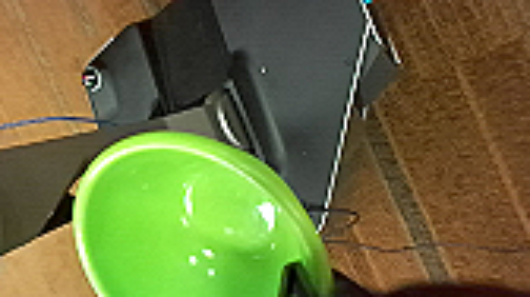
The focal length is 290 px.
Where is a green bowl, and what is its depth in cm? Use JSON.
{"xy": [200, 225], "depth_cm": 16.6}
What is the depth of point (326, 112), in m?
0.438
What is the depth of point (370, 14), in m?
0.412
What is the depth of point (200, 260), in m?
0.166
